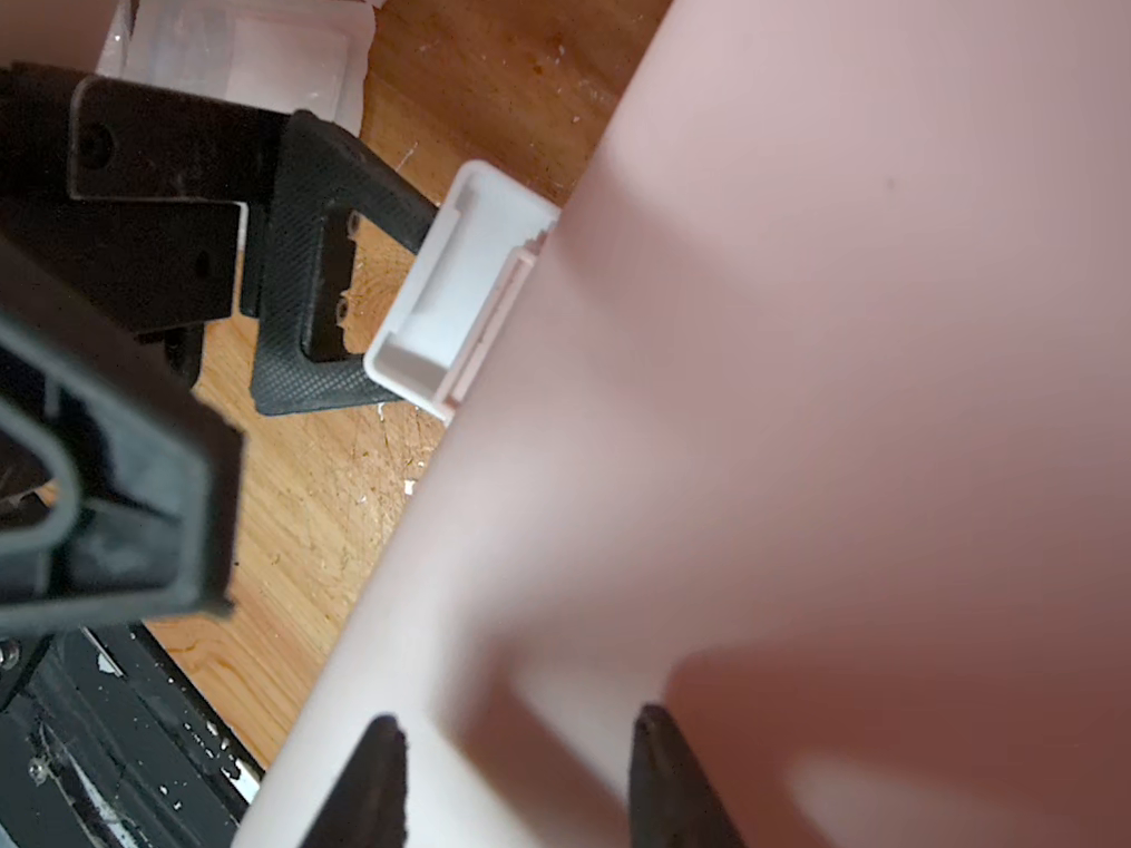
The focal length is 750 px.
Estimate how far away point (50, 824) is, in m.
0.335
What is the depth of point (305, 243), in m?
0.166
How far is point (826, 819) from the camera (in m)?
0.089
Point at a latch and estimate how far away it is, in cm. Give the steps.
Position in the image: (458, 286)
Edges: (403, 398), (515, 180)
Size in pixels = √((515 − 403)² + (398 − 180)²) = 245 px
Real size ≈ 3.7 cm
Distance from the camera = focal length × real size ÷ size in pixels = 750 × 3.7 ÷ 245 = 11.3 cm
